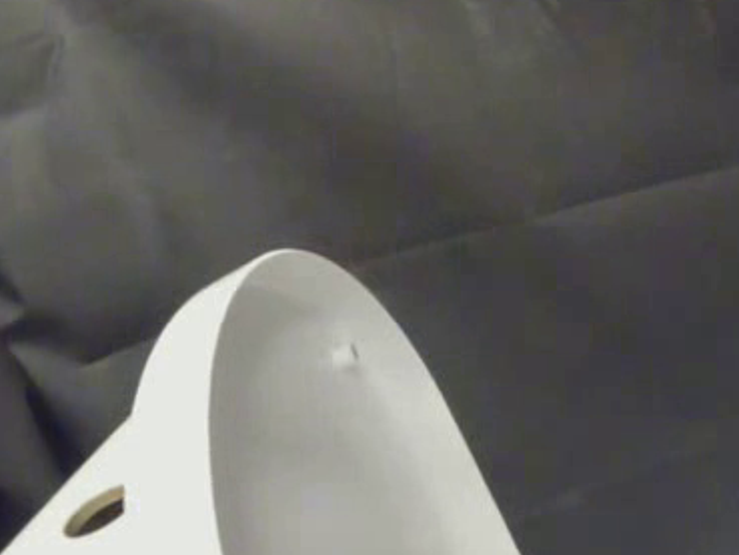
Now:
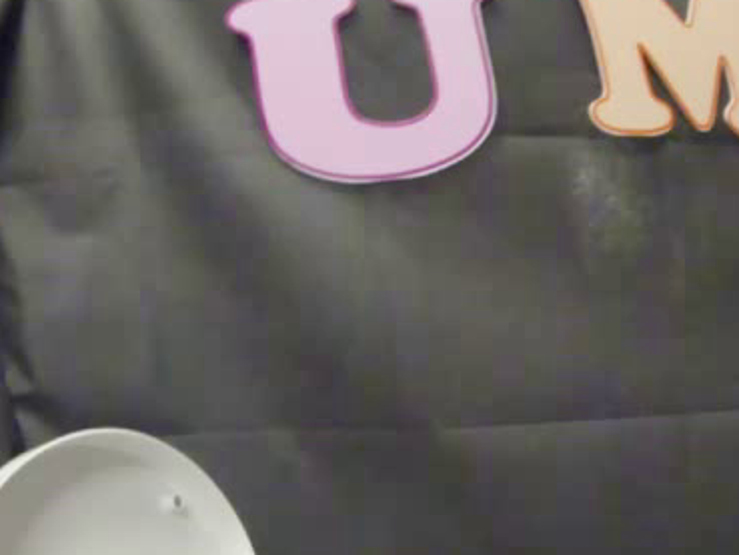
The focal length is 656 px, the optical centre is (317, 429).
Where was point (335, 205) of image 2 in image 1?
[335, 5]
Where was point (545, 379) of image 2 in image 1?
[621, 156]
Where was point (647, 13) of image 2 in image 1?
out of view
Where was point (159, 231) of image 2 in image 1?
[120, 80]
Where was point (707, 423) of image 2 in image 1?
out of view
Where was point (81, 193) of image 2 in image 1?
[8, 68]
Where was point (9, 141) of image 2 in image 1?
out of view
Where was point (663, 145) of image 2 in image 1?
out of view
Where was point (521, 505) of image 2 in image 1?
[633, 299]
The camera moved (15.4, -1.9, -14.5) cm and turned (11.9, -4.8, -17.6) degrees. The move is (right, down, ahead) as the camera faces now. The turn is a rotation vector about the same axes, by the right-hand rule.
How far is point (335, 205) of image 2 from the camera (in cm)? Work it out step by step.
Same point in image 1: (335, 5)
Lens distortion: too large to triangulate
Depth ≈ 69.2 cm
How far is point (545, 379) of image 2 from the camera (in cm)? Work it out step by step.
Same point in image 1: (621, 156)
Lens distortion: too large to triangulate
Depth ≈ 70.4 cm
